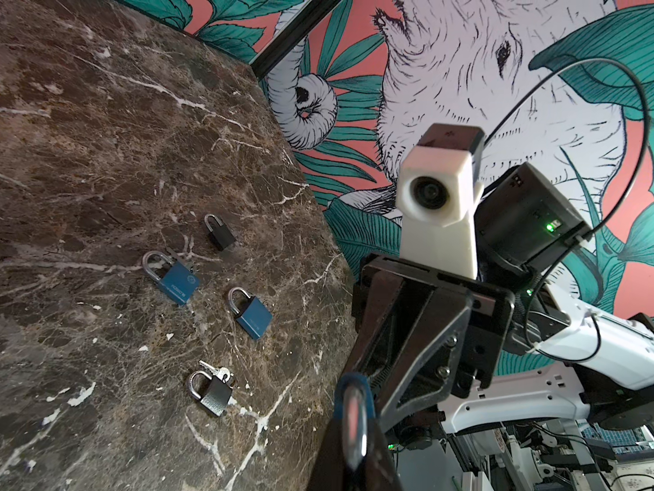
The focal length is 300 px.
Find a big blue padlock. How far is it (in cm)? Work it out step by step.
Position in the image: (178, 282)
Edges: (158, 286), (180, 262)
Size in pixels = √((180 − 158)² + (286 − 262)²) = 33 px
Physical size ≈ 3.5 cm
Depth = focal length × physical size / size in pixels = 300 × 3.5 / 33 = 31.8 cm
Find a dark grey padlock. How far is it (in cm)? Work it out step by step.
Position in the image: (214, 399)
Edges: (194, 372), (229, 398)
Size in pixels = √((229 − 194)² + (398 − 372)²) = 44 px
Physical size ≈ 4.8 cm
Depth = focal length × physical size / size in pixels = 300 × 4.8 / 44 = 32.7 cm
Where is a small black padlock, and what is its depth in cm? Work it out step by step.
Position in the image: (220, 235)
Edges: (205, 215), (228, 246)
Size in pixels = √((228 − 205)² + (246 − 215)²) = 39 px
Physical size ≈ 5.5 cm
Depth = focal length × physical size / size in pixels = 300 × 5.5 / 39 = 42.3 cm
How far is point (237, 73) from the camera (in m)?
0.660
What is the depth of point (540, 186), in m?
0.217
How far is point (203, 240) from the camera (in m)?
0.415
